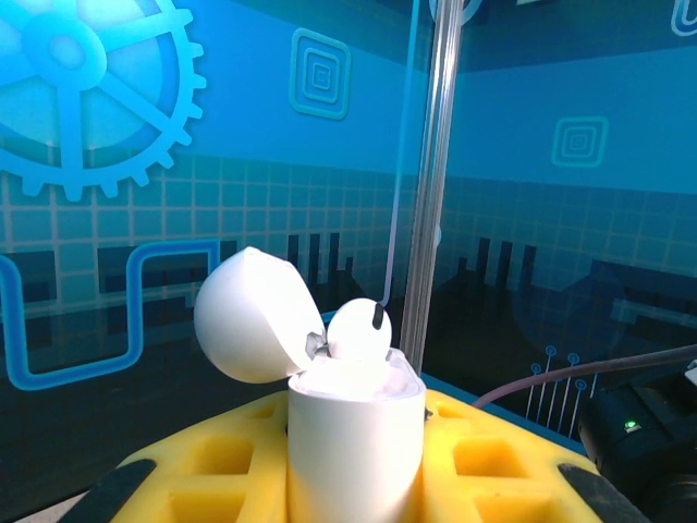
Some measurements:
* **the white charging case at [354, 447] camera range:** 5.7 centimeters
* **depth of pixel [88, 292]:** 46.8 centimeters
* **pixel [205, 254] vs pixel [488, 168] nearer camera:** Pixel [205, 254]
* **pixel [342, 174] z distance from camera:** 70.1 centimeters
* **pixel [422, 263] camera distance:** 85.9 centimeters
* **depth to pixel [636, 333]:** 62.1 centimeters
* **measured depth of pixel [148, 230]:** 50.3 centimeters
